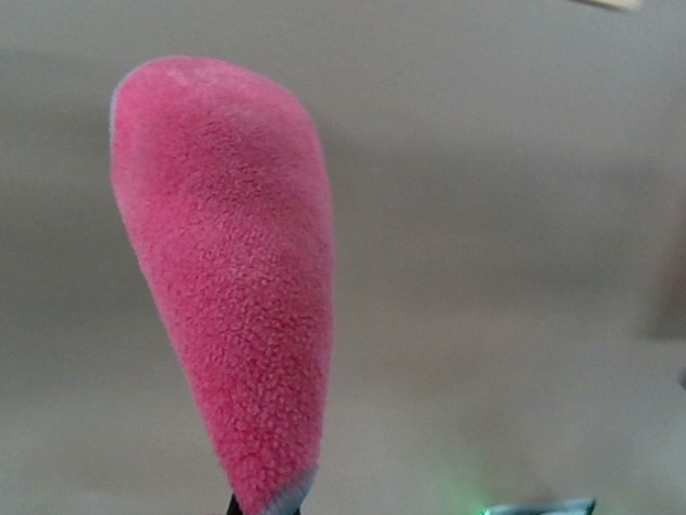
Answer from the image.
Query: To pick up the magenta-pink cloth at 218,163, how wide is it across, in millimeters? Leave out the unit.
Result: 49
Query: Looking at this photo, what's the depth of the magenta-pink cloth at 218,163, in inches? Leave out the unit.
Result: 6.7
